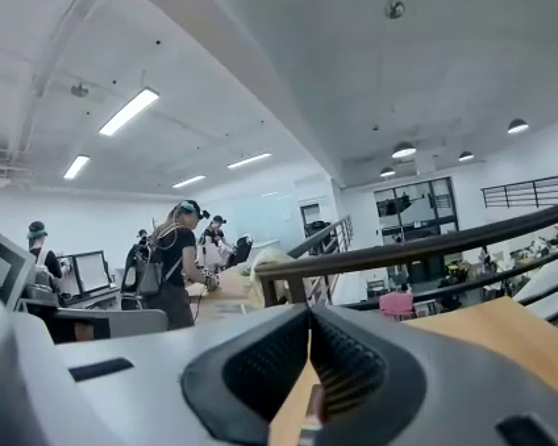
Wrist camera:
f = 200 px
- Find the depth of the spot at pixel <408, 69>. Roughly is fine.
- 2.5 metres
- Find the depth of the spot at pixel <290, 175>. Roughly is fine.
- 6.0 metres
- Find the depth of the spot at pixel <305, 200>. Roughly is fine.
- 5.9 metres
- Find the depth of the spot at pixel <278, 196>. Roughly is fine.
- 6.1 metres
